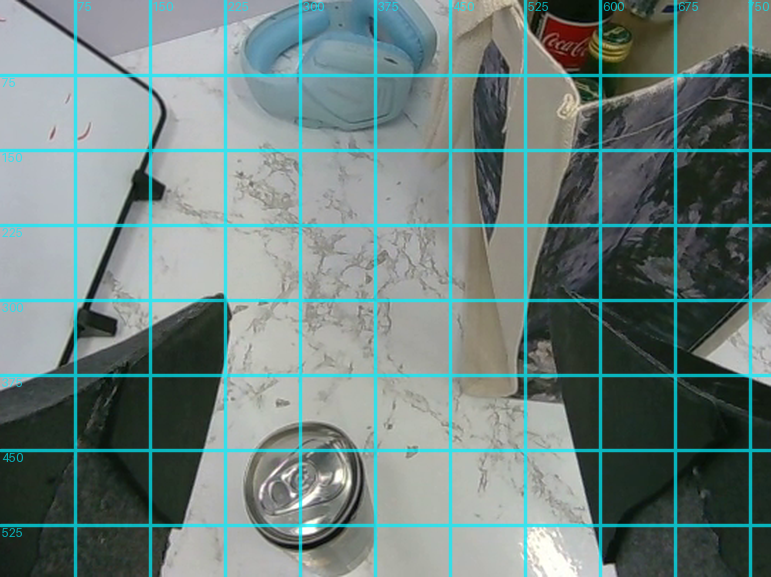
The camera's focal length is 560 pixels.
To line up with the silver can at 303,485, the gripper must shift left.
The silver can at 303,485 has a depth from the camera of 0.257 m.
